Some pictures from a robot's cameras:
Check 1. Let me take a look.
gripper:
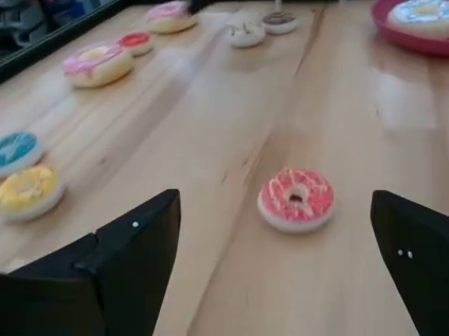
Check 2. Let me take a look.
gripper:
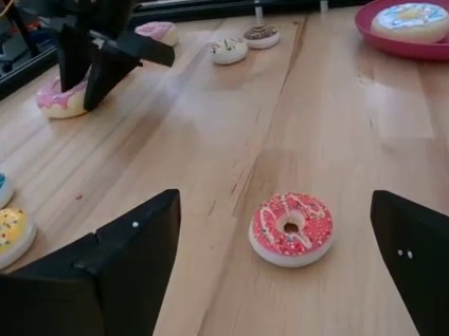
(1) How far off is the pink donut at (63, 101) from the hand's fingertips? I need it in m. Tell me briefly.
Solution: Estimated at 0.341 meters.
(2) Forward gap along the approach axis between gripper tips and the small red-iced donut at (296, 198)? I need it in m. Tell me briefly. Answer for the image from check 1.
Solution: 0.103 meters from the fingertips.
